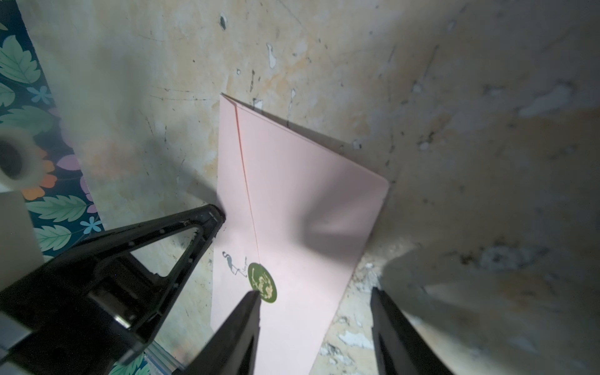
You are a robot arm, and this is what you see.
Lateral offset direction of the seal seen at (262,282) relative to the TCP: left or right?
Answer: Left.
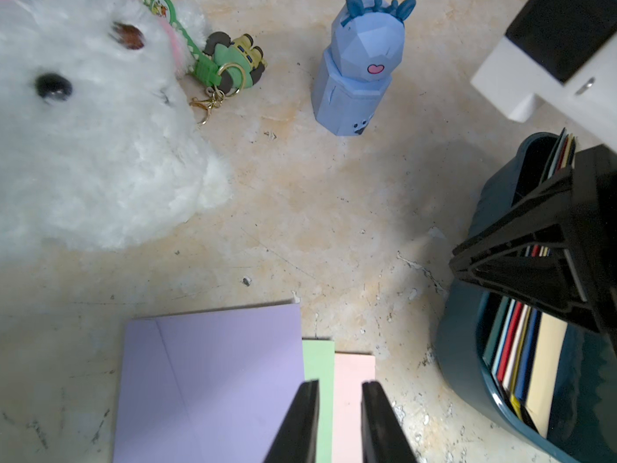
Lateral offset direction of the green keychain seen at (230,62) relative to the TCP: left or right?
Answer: Left.
